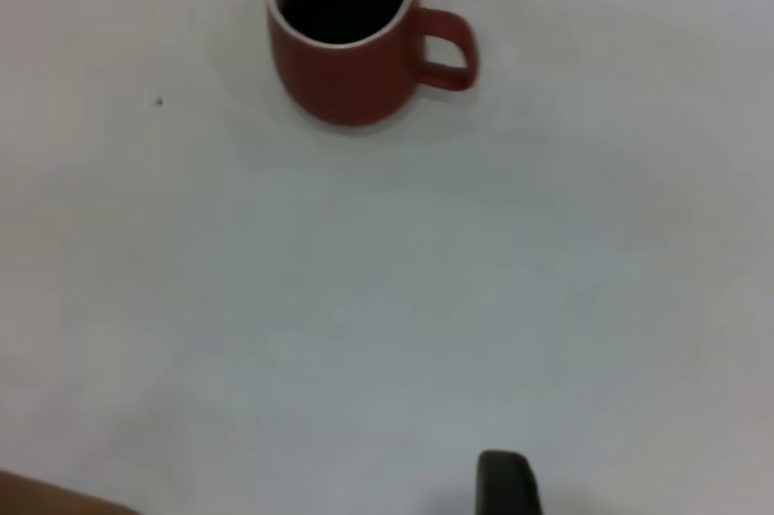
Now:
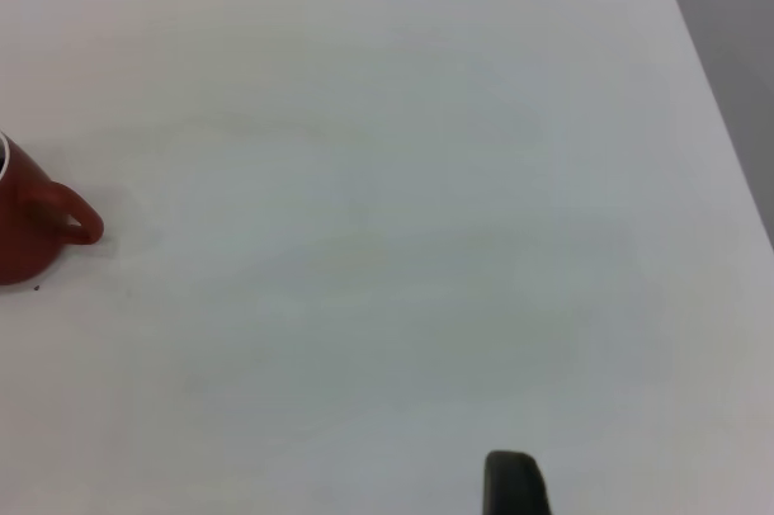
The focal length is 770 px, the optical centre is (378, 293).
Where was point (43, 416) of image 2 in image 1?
[142, 268]
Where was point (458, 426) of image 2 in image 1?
[562, 440]
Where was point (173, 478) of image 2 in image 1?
[254, 383]
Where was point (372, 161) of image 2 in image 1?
[574, 91]
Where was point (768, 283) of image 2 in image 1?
out of view
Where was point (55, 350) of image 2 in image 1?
[169, 198]
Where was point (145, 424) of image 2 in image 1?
[241, 315]
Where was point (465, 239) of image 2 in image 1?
[646, 226]
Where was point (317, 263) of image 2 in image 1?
[472, 197]
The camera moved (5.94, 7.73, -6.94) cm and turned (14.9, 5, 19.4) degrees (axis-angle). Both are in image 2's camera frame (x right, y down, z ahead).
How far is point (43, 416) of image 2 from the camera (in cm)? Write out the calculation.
Same point in image 1: (142, 268)
Lens distortion: small
Corrected for the turn = (142, 268) rotated by (-14.9, -5, -19.4) degrees = (97, 569)
Shift in y = 569 - 416 = 153 px
Pixels from centre = 569 - 293 = 276 px
Depth = (focal length * move down - pixels from centre * move ahead) / shift = (770 * 7.73 - 276 * (-6.94)) / 153 = (5952.1 - (-1915.44)) / 153 = 7867.54 / 153 = 51.4 cm
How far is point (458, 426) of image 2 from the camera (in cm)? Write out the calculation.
Same point in image 1: (562, 440)
Lens distortion: small
Corrected for the turn = (562, 440) rotated by (-14.9, -5, -19.4) degrees = (579, 589)
Shift in y = 589 - 426 = 163 px
Pixels from centre = 589 - 293 = 296 px
Depth = (focal length * move down - pixels from centre * move ahead) / shift = (770 * 7.73 - 296 * (-6.94)) / 163 = (5952.1 - (-2054.24)) / 163 = 8006.34 / 163 = 49.1 cm
